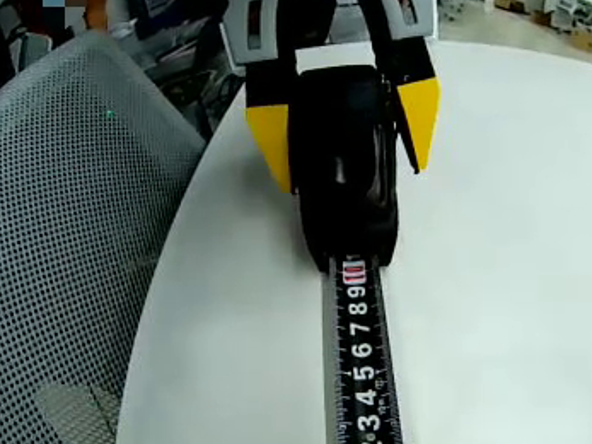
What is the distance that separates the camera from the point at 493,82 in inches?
12.74

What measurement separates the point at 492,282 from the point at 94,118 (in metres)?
0.293

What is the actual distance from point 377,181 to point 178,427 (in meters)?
0.143

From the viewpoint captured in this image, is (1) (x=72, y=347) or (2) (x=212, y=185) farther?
(2) (x=212, y=185)

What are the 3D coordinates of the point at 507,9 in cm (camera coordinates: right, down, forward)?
(236.0, -286.4, 341.8)

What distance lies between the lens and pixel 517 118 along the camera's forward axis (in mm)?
265

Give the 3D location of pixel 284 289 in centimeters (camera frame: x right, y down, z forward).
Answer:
(-0.6, 3.4, 18.0)

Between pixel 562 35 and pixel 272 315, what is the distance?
4.508m

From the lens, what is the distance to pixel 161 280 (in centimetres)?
20.4

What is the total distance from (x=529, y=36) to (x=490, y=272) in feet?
12.471

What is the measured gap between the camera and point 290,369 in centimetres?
14.8

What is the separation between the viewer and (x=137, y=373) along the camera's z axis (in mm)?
163

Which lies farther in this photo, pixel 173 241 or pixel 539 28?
pixel 539 28

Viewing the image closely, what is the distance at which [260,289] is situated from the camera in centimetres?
18.3

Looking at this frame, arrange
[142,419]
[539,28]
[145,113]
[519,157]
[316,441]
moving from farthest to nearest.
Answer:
1. [539,28]
2. [145,113]
3. [519,157]
4. [142,419]
5. [316,441]

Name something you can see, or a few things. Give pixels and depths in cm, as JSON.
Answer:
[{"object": "black tape measure case", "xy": [343, 159], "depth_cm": 15.9}]

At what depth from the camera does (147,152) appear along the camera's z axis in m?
0.284

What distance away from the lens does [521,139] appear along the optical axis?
0.242 metres
